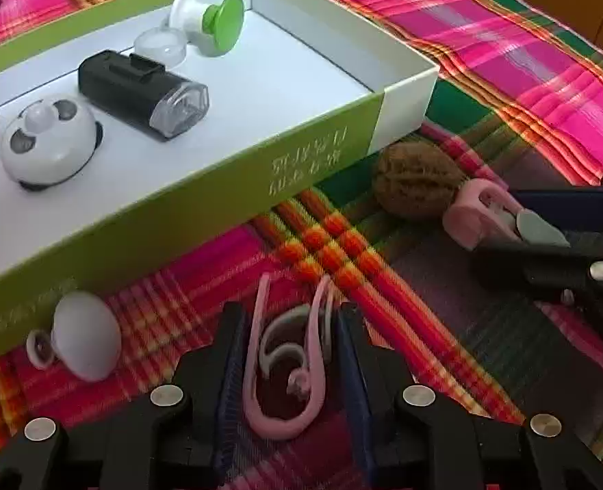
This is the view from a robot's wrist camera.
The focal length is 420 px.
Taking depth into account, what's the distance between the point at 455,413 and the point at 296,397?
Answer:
approximately 0.056 meters
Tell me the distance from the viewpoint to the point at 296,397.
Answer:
approximately 0.118 meters
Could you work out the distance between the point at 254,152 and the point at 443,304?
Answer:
approximately 0.081 meters
